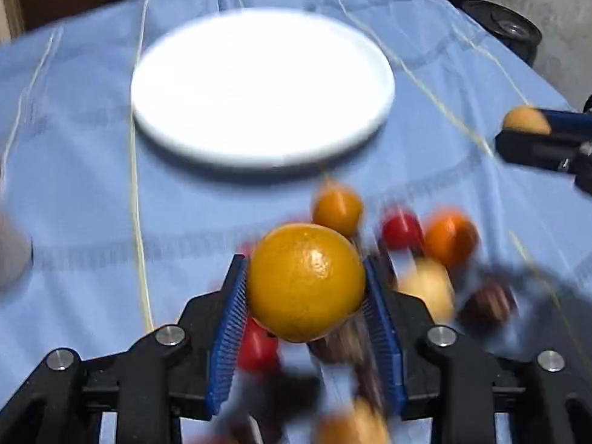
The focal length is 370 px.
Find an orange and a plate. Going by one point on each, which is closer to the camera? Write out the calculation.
Orange: pixel (306, 283), depth ≈ 10.1 cm
Plate: pixel (262, 91), depth ≈ 36.6 cm
Comparison: 10.1 < 36.6
Answer: orange
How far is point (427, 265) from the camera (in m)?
0.229
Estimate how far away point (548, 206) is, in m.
0.294
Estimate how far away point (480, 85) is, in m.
0.401
